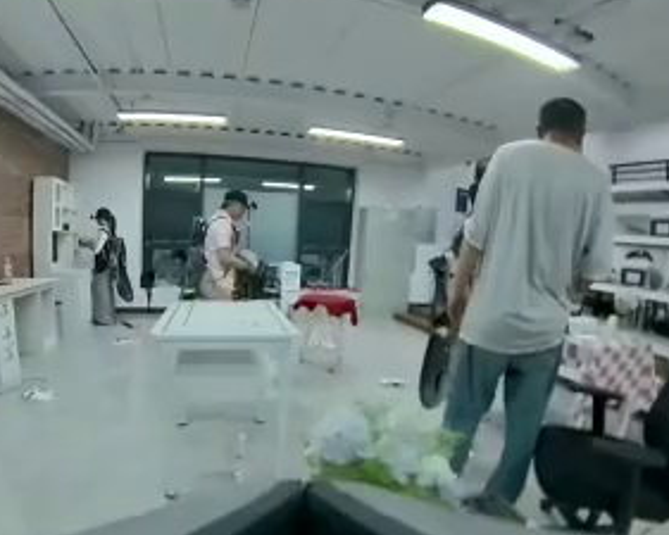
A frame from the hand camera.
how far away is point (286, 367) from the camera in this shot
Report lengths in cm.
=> 147.2 centimetres
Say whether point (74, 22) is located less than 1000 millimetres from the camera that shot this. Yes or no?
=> no
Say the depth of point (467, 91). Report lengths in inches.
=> 141.1 inches
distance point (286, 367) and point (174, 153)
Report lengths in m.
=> 4.549 metres
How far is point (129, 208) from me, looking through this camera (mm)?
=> 4815 millimetres
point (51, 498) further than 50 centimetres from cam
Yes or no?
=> yes
